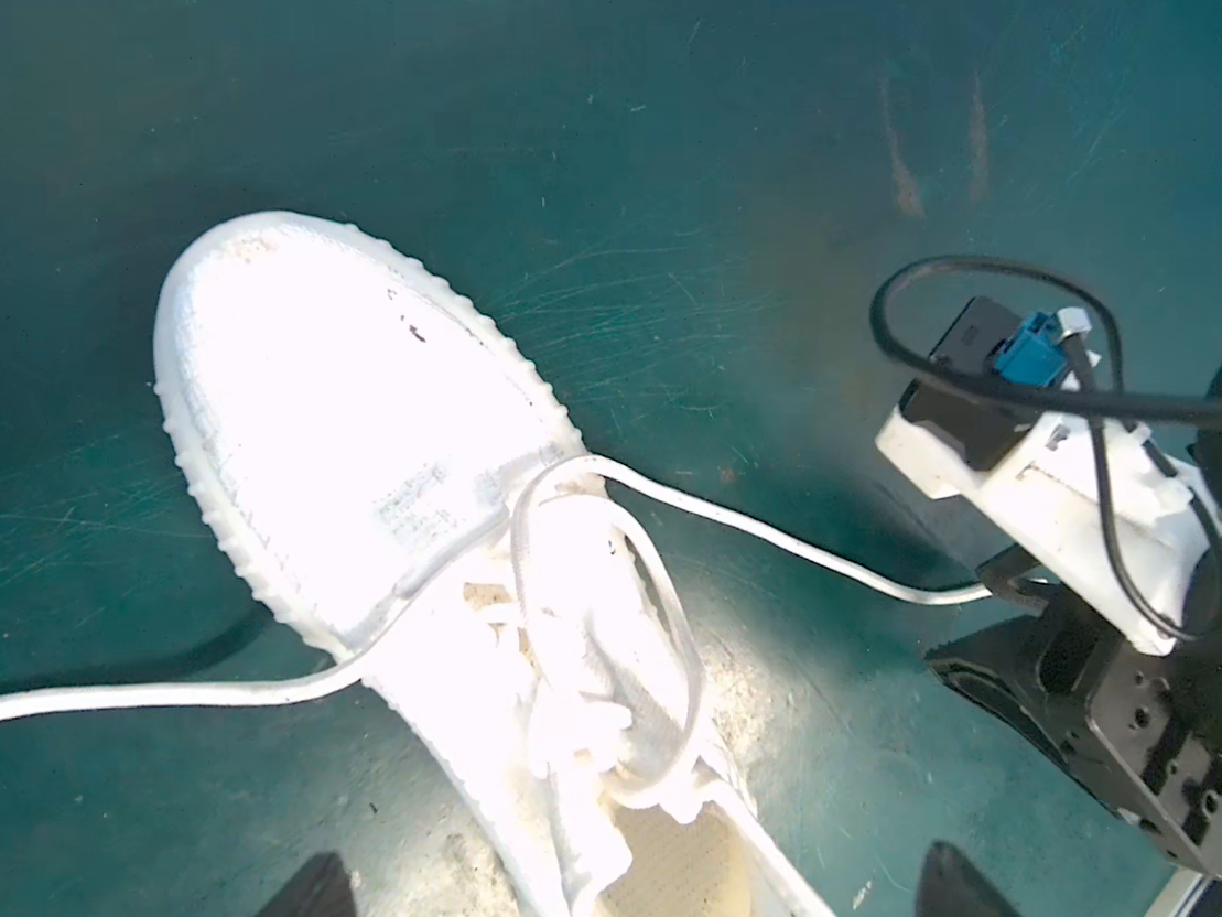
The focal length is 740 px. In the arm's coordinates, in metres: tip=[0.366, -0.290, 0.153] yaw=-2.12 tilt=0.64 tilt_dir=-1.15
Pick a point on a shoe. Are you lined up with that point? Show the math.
Shoe: at (393, 475)
Going straight down, the gripper lands at: (480, 685)
Gap right in the image ≈ -0.018 m
Gap up in the image ≈ 0.046 m
Image right, in the arm's axes = (cos(yaw), sin(yaw)) = (cos(-2.12), sin(-2.12)) = (-0.522, -0.853)
Image up, in the arm's axes = (-sin(yaw), cos(yaw)) = (0.853, -0.522)
Move = gap right · image right + gap up · image up = -0.018 · (-0.522, -0.853) + 0.046 · (0.853, -0.522) = (0.049, -0.009) m
Goal = tip + move = (0.366, -0.290) + (0.049, -0.009) = (0.415, -0.299) m
Length of the move = √(0.049² + (-0.009)²) = 0.050 m
Lined up (within 0.02 m)? 0.050 ≥ 0.02, so no
